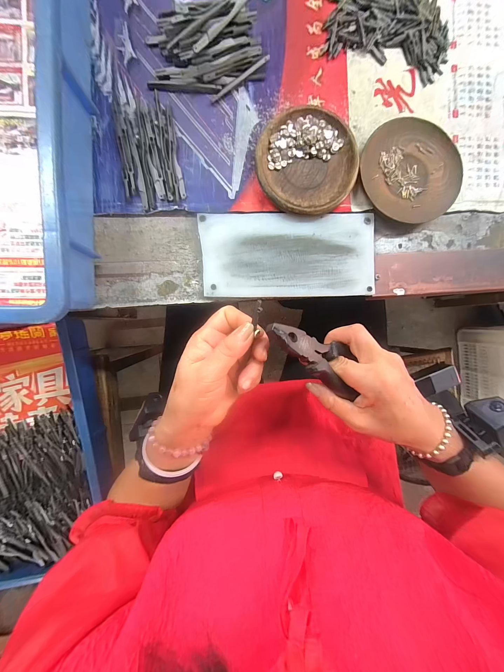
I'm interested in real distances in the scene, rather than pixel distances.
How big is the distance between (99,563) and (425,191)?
1.669 ft

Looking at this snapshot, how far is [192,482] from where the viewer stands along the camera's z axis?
12.70 inches

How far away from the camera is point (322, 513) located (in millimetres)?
235

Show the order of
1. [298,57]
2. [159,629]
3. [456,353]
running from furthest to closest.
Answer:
[456,353] > [298,57] > [159,629]

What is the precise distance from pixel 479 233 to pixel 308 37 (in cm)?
30.4

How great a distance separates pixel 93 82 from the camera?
0.26 meters

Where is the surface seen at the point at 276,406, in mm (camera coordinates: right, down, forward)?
(39, 111, 383)

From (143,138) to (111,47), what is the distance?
108 mm

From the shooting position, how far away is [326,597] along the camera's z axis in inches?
7.38

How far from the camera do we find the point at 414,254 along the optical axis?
0.29 metres

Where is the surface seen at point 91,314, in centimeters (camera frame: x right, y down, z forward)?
(-49.3, -6.6, 74.3)

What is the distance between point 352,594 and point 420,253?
340 mm

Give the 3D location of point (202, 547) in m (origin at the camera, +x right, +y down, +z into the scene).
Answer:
(-0.041, 0.175, 0.201)

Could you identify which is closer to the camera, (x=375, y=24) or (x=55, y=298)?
(x=55, y=298)

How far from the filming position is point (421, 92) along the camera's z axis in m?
0.29

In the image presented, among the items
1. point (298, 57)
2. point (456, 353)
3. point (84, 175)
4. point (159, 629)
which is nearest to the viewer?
point (159, 629)

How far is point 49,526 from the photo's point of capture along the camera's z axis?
0.39 m

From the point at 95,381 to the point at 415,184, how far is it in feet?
1.84

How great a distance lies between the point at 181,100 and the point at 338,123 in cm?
17.7

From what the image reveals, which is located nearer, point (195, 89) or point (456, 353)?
point (195, 89)

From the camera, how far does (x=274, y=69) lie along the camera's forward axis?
0.28 m

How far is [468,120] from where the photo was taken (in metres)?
0.29

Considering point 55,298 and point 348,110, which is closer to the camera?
point 55,298
